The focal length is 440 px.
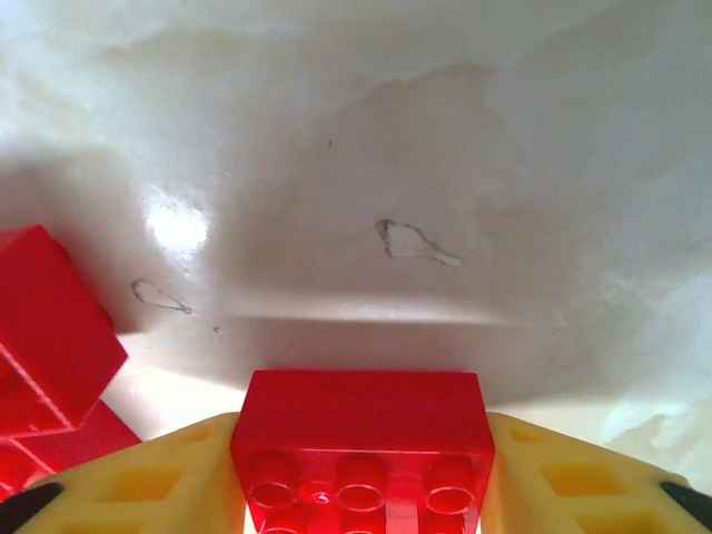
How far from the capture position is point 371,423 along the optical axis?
8.4 cm

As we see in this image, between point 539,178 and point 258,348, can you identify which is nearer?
point 539,178

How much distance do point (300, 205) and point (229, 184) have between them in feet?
0.04

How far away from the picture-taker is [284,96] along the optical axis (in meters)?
0.07

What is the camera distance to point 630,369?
0.09 m

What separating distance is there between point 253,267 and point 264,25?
4.1 cm

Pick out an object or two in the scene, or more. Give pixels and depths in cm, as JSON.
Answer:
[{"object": "red brick", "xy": [364, 403], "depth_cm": 8.8}]

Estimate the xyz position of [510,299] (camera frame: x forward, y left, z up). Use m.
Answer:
(0.084, -0.030, -0.005)

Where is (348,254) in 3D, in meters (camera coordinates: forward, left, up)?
(0.081, 0.001, 0.003)

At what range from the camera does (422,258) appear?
81 mm

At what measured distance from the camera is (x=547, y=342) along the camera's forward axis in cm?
8.9

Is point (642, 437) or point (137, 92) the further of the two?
point (642, 437)

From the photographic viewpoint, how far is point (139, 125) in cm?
7.0

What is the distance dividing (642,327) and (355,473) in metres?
0.06

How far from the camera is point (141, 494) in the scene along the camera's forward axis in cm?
7.1

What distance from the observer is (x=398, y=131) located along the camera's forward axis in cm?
6.9
